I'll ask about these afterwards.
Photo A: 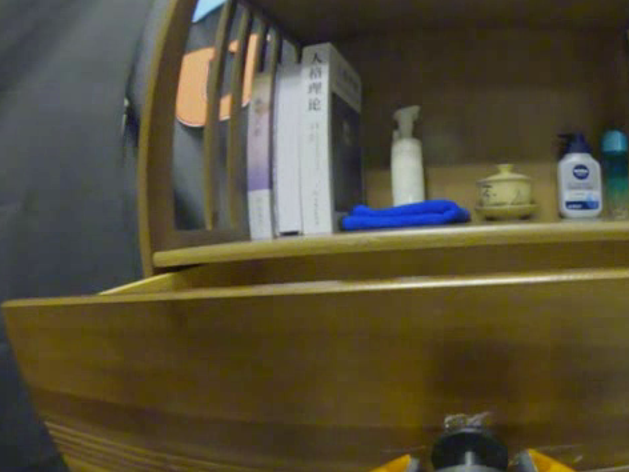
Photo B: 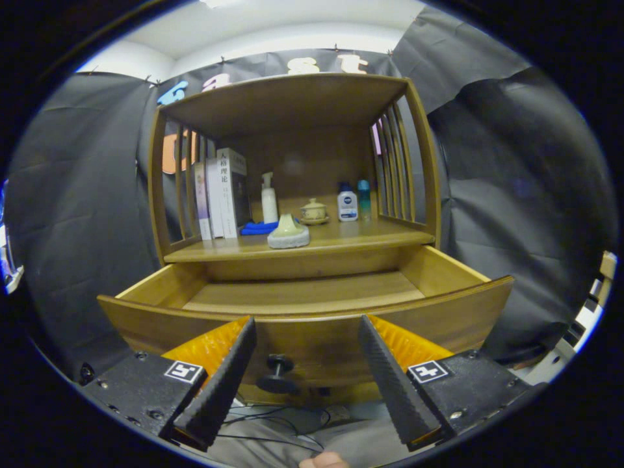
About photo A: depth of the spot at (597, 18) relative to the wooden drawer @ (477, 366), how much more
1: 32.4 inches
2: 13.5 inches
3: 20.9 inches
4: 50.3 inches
2
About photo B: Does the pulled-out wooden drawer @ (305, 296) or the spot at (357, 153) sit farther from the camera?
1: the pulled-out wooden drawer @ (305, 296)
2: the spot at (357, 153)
2
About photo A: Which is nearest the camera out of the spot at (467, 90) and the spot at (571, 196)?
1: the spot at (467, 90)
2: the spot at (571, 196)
2
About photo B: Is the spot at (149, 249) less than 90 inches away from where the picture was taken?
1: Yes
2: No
1
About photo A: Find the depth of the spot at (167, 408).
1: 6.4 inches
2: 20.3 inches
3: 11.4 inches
1
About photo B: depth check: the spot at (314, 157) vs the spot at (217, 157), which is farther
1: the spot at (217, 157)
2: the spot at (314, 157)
2
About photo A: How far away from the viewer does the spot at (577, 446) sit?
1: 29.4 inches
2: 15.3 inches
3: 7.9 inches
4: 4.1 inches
4
